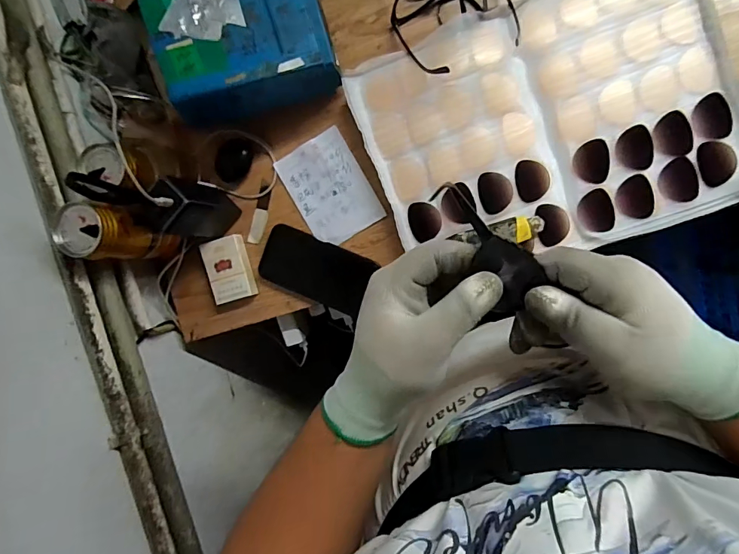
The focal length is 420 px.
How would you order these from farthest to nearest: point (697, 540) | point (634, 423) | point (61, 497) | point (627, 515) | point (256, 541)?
point (61, 497) > point (256, 541) > point (634, 423) > point (627, 515) > point (697, 540)

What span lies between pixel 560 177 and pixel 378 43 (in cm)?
29.9

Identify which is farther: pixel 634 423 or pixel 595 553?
pixel 634 423

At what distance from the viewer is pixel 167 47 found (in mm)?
487

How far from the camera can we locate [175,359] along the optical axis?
656mm

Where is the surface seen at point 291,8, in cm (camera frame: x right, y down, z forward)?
(-8.8, -30.6, 48.9)

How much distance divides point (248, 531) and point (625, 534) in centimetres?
25.8

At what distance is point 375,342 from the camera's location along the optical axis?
26.9 centimetres

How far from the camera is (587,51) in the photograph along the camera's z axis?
0.488 metres

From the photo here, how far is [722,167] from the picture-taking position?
0.470 meters

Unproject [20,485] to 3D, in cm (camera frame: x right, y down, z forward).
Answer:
(-33.0, 19.8, 42.1)

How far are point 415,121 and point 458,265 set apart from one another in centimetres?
33.1

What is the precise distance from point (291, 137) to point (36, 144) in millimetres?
293

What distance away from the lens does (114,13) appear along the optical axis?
616 mm

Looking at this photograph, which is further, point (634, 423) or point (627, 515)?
point (634, 423)

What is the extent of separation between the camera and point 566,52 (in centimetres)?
49.3

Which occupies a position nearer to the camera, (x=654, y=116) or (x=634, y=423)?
(x=634, y=423)

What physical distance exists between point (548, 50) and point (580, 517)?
498mm

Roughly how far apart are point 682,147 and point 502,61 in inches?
9.24

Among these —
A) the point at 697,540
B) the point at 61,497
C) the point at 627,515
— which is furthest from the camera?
the point at 61,497

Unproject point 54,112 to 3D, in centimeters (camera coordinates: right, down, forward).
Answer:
(-38.8, -20.4, 54.7)

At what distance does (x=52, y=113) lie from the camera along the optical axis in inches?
21.41

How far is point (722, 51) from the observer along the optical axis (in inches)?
17.84
